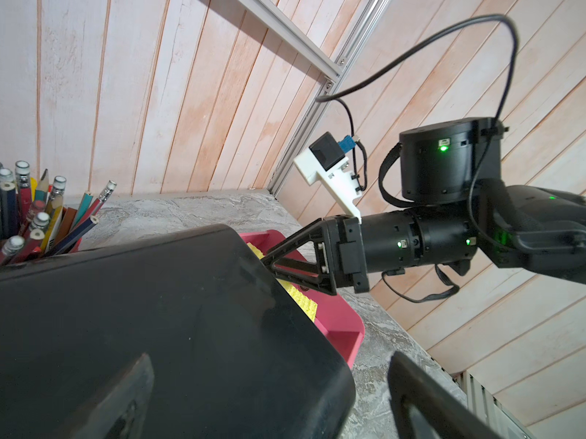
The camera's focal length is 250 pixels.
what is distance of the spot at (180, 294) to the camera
0.152 meters
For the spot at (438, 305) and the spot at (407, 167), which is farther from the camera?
the spot at (438, 305)
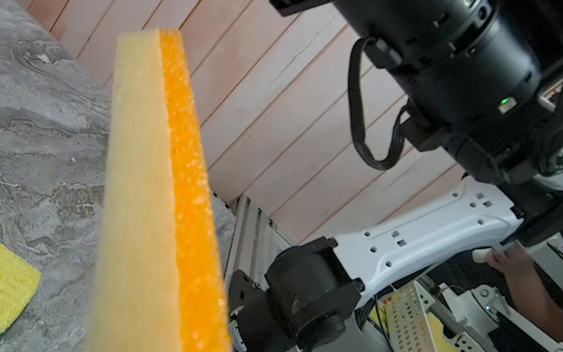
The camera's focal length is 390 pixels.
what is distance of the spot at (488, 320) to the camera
1.198 meters
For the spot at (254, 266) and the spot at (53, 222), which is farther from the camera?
the spot at (254, 266)
